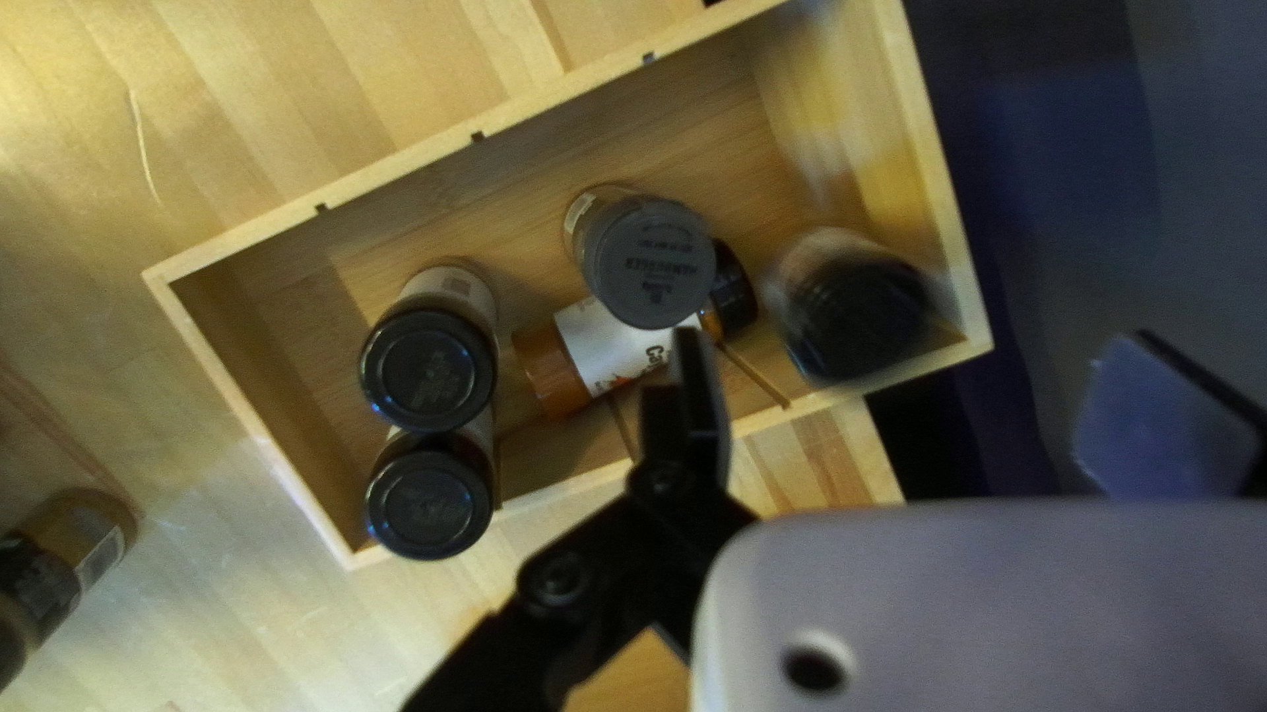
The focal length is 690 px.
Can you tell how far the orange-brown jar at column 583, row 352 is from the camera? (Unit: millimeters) 304 mm, roughly.
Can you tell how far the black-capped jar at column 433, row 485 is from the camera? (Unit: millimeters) 238 mm, roughly.
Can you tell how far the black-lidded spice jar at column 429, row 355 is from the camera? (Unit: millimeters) 226 mm, roughly.
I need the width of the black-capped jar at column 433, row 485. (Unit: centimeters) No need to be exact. Probably around 4 cm.
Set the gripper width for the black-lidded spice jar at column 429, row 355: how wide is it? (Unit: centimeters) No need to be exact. 4 cm
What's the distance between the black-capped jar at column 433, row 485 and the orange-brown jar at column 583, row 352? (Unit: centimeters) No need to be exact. 9 cm or so.
